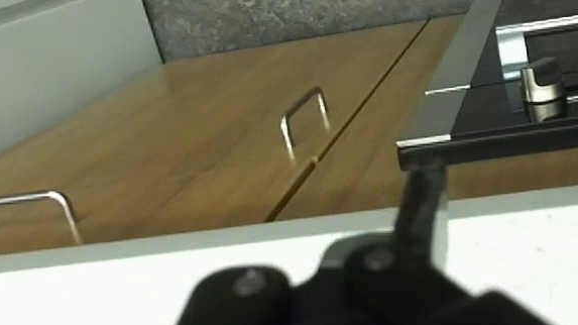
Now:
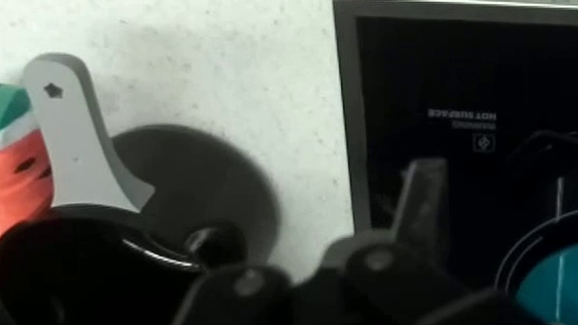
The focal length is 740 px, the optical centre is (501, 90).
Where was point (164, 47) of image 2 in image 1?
out of view
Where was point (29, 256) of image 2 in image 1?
out of view
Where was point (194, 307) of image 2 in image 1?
on the gripper
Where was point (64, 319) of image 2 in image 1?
out of view
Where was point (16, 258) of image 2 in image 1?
out of view
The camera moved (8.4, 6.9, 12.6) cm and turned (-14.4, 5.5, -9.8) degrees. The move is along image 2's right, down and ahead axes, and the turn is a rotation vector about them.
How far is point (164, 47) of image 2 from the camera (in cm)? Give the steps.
Match in image 1: out of view, so can't triangulate
Estimated depth ~ 36.8 cm
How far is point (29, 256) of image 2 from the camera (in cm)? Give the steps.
Match in image 1: out of view, so can't triangulate
Estimated depth ~ 33.1 cm
